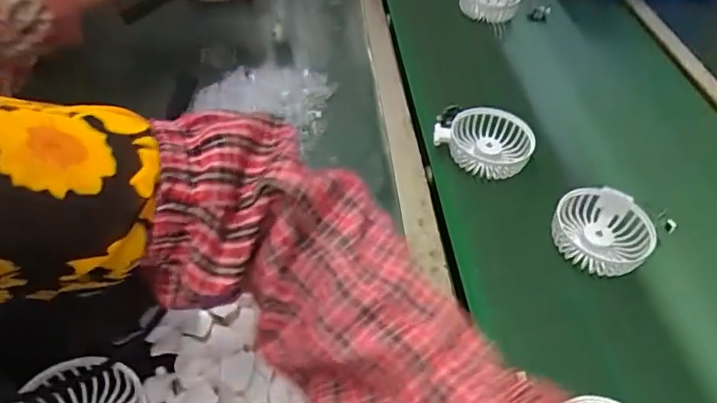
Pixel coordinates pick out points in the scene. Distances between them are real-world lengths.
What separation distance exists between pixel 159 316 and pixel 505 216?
389 mm

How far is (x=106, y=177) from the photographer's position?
0.215 m

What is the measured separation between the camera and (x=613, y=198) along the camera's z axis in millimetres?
516

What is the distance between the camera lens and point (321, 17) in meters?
0.790

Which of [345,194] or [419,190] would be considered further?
[419,190]

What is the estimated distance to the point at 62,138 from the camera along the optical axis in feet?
0.692

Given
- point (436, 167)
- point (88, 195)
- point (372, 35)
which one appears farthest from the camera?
point (372, 35)

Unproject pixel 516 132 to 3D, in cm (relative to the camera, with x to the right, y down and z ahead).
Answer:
(17.2, -7.5, 57.6)

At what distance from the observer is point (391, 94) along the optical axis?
0.647 metres

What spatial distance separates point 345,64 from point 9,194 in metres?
0.558

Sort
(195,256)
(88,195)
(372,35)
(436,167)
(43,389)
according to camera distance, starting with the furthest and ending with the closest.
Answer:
(372,35)
(436,167)
(43,389)
(195,256)
(88,195)

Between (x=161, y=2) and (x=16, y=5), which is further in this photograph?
(x=161, y=2)

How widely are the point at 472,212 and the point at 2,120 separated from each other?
490 mm

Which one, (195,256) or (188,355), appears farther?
(188,355)

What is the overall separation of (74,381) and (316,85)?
398 millimetres

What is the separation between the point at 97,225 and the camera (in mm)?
211

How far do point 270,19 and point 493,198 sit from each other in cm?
37.9

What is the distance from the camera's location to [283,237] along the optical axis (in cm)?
23.6

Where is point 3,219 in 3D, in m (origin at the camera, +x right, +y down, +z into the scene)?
(-0.130, 0.007, 0.193)

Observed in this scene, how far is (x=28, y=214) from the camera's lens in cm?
19.7

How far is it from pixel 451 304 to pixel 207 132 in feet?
0.461

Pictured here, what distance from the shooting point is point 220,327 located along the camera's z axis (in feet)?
1.303

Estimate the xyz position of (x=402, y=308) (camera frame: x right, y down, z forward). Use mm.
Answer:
(20, 49, 239)
